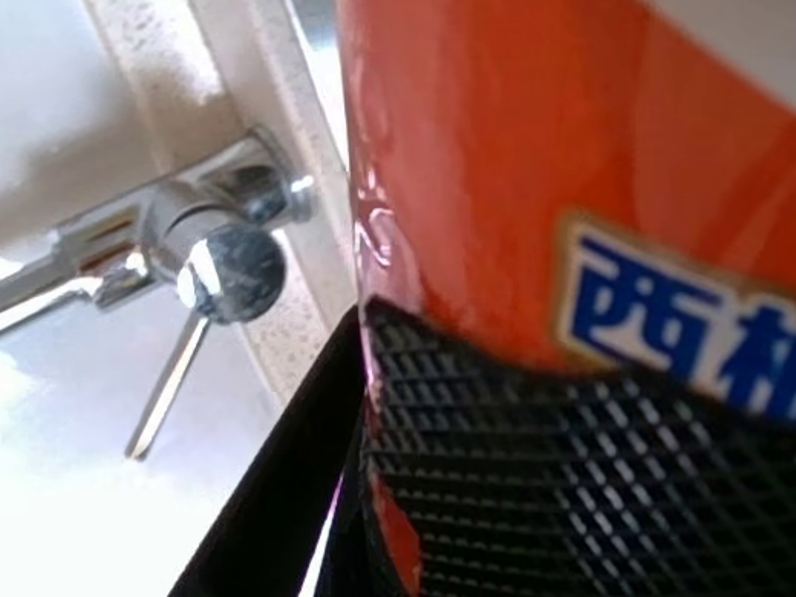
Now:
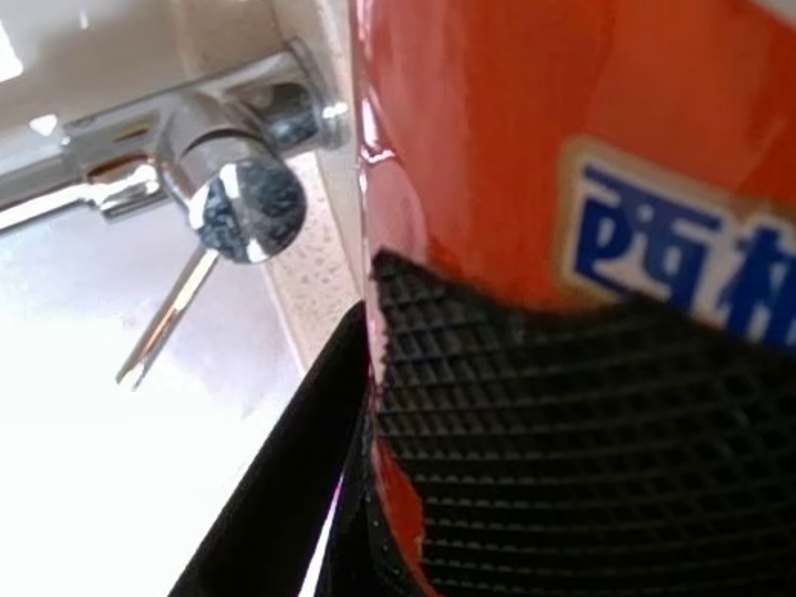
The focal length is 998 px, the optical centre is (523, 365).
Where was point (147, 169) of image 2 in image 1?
[135, 256]
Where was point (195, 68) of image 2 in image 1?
[167, 164]
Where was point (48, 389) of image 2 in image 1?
[60, 493]
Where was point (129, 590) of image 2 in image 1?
out of view
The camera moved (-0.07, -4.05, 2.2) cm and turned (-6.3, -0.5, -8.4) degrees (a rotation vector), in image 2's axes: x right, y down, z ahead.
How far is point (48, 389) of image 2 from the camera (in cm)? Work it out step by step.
Same point in image 1: (60, 493)
Lens distortion: small
Corrected for the turn = (60, 493) rotated by (6.3, 0.5, 8.4) degrees = (67, 315)
Parallax in y = 315 - 389 = -74 px
Pixels from centre = 315 - 365 = -50 px
Depth = (focal length * move down - pixels from centre * move ahead) / parallax = (998 * (-4.05) - (-50) * 2.2) / (-74) = (-4041.9 - (-110)) / (-74) = -3931.9 / (-74) = 53.1 cm
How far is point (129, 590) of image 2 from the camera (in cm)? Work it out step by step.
Same point in image 1: out of view, so can't triangulate
Depth ≈ 63.1 cm
